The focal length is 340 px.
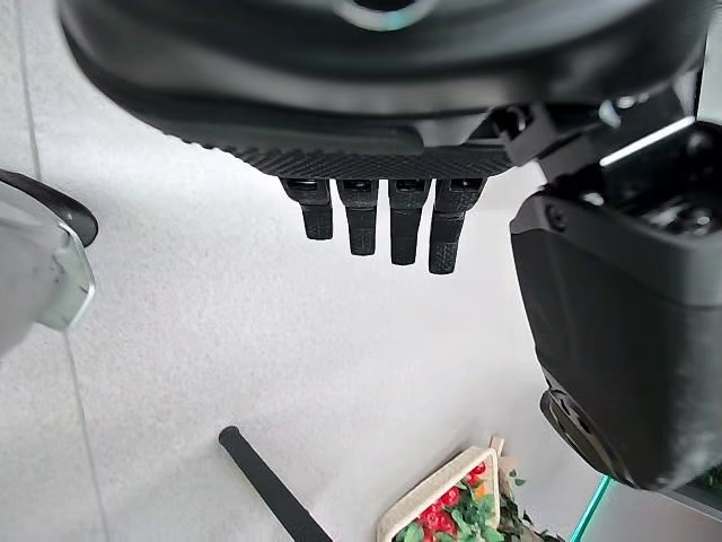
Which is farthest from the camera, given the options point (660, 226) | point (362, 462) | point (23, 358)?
point (362, 462)

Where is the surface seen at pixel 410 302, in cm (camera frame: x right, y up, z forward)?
(8.4, -5.2, 87.4)

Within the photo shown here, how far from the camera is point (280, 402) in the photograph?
2.147 feet

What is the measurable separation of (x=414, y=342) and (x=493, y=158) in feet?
2.786

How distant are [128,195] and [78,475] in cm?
38.3

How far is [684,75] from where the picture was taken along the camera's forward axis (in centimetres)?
4.8

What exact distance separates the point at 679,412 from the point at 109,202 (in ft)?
1.858

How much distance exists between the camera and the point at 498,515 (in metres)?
1.079

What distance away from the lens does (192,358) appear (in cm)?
53.6

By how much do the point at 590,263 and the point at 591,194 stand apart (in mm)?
13

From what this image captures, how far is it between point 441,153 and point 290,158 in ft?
0.129

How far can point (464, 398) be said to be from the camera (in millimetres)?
1123

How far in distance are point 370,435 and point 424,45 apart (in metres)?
0.895

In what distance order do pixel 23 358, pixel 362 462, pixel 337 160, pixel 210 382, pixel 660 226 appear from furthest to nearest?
pixel 362 462
pixel 210 382
pixel 23 358
pixel 337 160
pixel 660 226

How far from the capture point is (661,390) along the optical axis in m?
0.063

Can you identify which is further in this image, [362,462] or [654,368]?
[362,462]

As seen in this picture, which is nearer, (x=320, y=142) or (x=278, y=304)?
(x=320, y=142)

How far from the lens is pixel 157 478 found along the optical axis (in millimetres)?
524

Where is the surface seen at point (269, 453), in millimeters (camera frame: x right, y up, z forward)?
(-206, -327, 651)

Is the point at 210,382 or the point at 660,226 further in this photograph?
the point at 210,382

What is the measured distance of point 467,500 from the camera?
3.373 ft

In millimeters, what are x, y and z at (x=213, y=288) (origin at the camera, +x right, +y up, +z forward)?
(-260, -11, 544)

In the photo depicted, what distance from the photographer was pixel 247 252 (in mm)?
572
